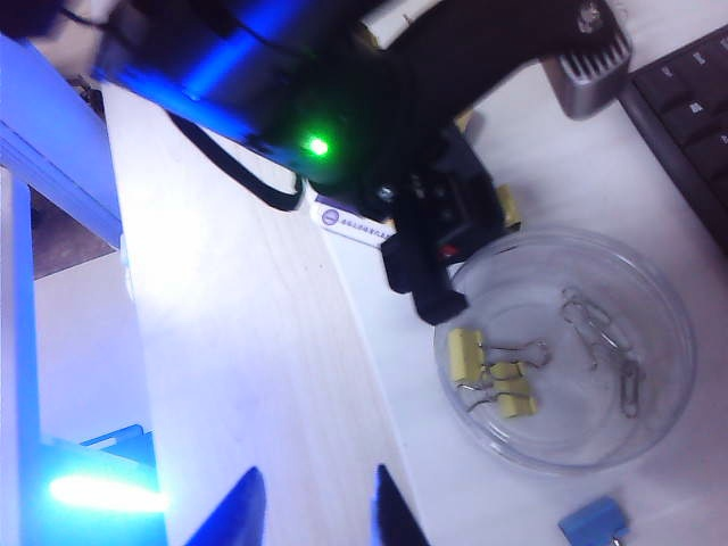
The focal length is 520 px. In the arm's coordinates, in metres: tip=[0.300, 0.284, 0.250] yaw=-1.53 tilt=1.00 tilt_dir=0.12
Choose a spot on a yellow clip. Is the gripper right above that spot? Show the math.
Yellow clip: pixel (463, 341)
Where the gripper would land: (394, 502)
Error right in the picture ≈ 0.036 m
Error up in the picture ≈ 0.075 m
Picture right, in the arm's axes = (cos(yaw), sin(yaw)) = (cos(-1.53), sin(-1.53)) = (0.041, -0.999)
Picture up, in the arm's axes = (-sin(yaw), cos(yaw)) = (0.999, 0.041)
Move = error right * picture right + error up * picture up = 0.036 * (0.041, -0.999) + 0.075 * (0.999, 0.041) = (0.076, -0.033) m
Target = tip + move = (0.300, 0.284) + (0.076, -0.033) = (0.376, 0.251) m
Distance to move = sqrt(0.076^2 + (-0.033)^2) = 0.083 m
Lined up (within 0.02 m)? 0.083 >= 0.02, so no
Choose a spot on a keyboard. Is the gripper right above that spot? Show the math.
Keyboard: pixel (673, 99)
Where the gripper would land: (394, 502)
Error right in the picture ≈ 0.156 m
Error up in the picture ≈ 0.205 m
Picture right, in the arm's axes = (cos(yaw), sin(yaw)) = (cos(-1.53), sin(-1.53)) = (0.041, -0.999)
Picture up, in the arm's axes = (-sin(yaw), cos(yaw)) = (0.999, 0.041)
Move = error right * picture right + error up * picture up = 0.156 * (0.041, -0.999) + 0.205 * (0.999, 0.041) = (0.211, -0.147) m
Target = tip + move = (0.300, 0.284) + (0.211, -0.147) = (0.511, 0.137) m
Distance to move = sqrt(0.211^2 + (-0.147)^2) = 0.257 m
Lined up (within 0.02 m)? 0.257 >= 0.02, so no
